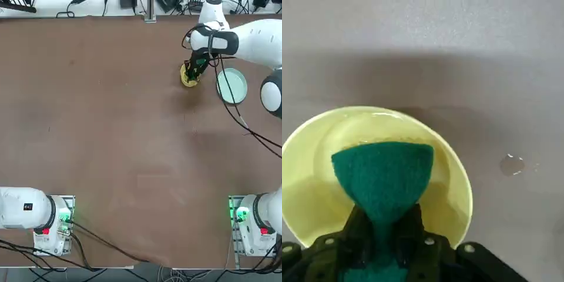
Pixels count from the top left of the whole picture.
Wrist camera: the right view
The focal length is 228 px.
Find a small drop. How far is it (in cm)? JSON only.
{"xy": [512, 164], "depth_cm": 16.4}
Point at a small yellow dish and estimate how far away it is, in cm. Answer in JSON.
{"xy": [300, 194], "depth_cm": 15.4}
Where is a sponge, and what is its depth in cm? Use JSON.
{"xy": [382, 177], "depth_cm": 12.9}
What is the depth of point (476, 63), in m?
0.143
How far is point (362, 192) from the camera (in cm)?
12.7
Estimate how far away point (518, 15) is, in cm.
13.2
